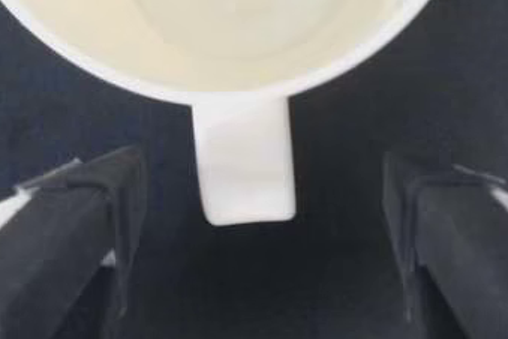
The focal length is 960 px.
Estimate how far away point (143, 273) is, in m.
0.225
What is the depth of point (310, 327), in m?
0.225
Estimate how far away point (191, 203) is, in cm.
22.4
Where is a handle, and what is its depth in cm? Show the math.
Location: (245, 141)
Edge pixels: (240, 99), (249, 222)
Span in pixels = √((249 - 240)² + (222 - 99)²) = 123 px
True span ≈ 2.0 cm
Distance from the camera = focal length × true span / span in pixels = 960 × 2.0 / 123 = 15.6 cm
